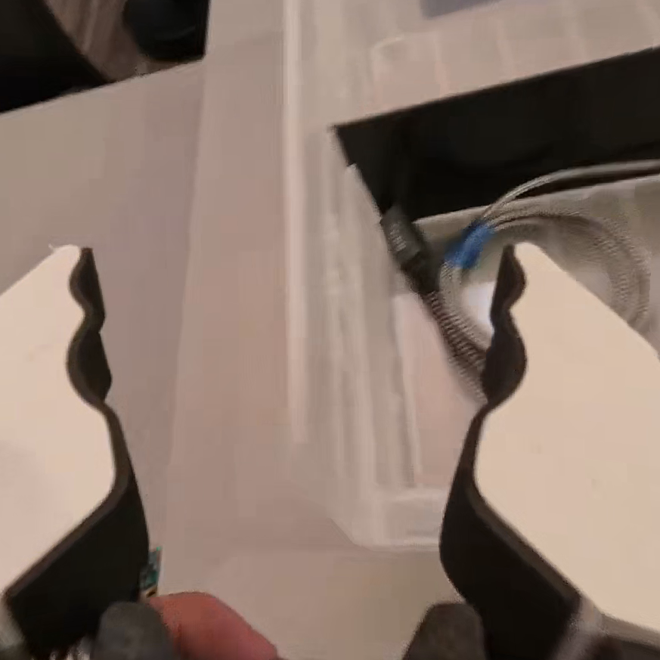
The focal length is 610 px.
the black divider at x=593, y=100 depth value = 0.237 m
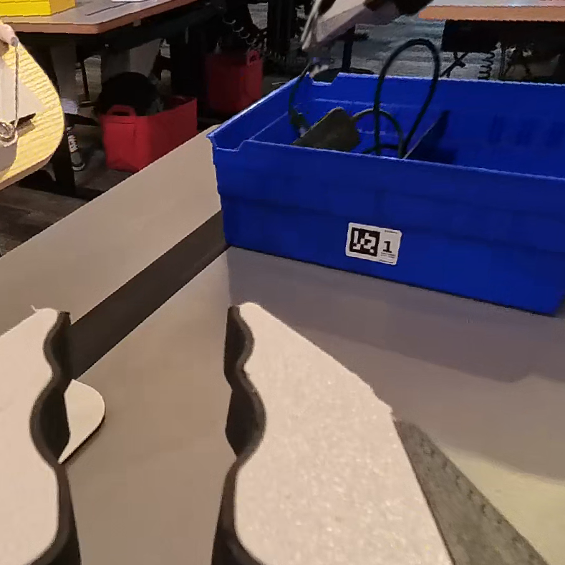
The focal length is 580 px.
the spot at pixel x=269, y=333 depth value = 0.116 m
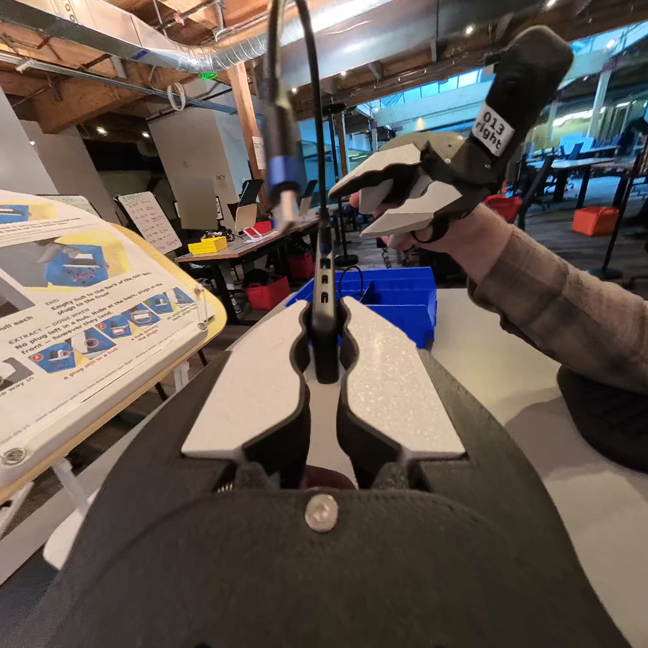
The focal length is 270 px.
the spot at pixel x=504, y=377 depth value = 0.426 m
